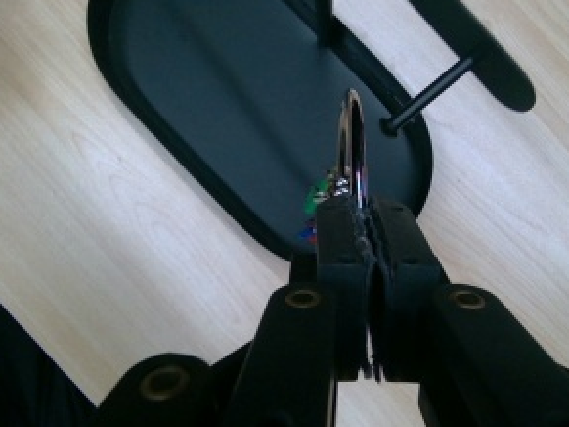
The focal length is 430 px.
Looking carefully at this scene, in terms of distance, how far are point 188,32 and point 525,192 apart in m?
0.293

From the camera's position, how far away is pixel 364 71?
0.324 meters

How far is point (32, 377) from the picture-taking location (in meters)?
0.397

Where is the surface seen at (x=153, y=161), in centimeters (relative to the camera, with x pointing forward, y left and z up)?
(35.0, 10.3, 4.1)

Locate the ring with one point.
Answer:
(352, 145)

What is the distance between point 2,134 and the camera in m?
0.365

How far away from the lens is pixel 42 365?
0.393 m

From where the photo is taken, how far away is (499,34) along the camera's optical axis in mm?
317

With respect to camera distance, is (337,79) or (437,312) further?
(337,79)

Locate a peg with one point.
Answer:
(429, 91)

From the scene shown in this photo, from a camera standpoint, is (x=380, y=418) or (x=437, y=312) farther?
(x=380, y=418)

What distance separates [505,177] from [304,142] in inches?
6.32

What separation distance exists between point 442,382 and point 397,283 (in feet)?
0.061

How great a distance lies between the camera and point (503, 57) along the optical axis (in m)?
0.127

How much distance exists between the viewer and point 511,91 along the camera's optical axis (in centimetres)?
13.6

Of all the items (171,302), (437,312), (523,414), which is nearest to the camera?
(523,414)

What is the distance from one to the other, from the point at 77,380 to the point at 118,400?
0.358 meters

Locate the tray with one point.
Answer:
(204, 79)

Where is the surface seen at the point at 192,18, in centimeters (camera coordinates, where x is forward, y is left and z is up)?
(34.2, 7.1, 15.3)

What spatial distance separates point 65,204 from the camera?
1.179 ft
